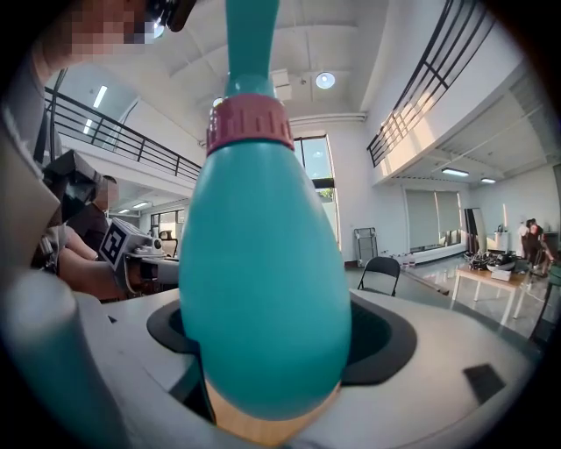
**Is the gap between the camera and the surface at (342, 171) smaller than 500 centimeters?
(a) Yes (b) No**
(a)

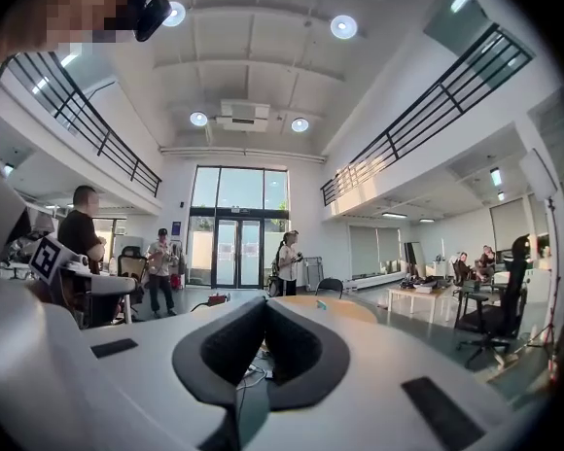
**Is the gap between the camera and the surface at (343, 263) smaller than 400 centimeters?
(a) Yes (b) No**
(b)

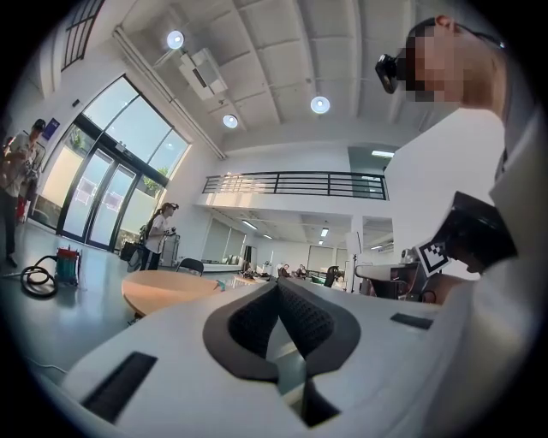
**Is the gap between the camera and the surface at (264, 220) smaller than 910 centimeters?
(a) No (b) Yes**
(b)

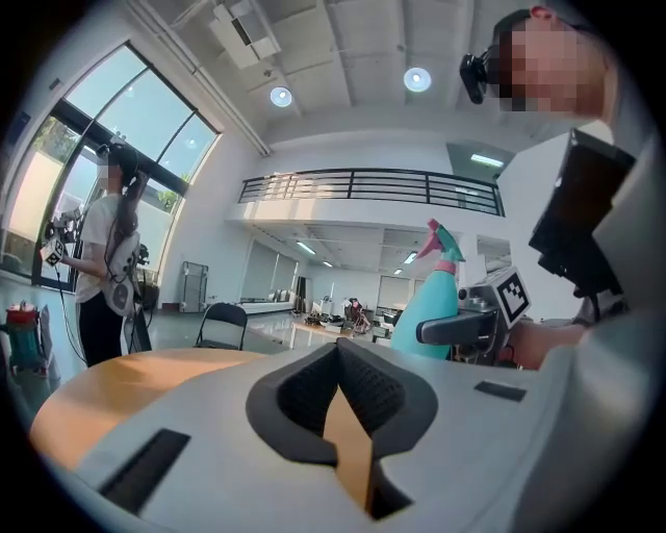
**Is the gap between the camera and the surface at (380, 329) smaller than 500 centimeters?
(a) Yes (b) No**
(a)

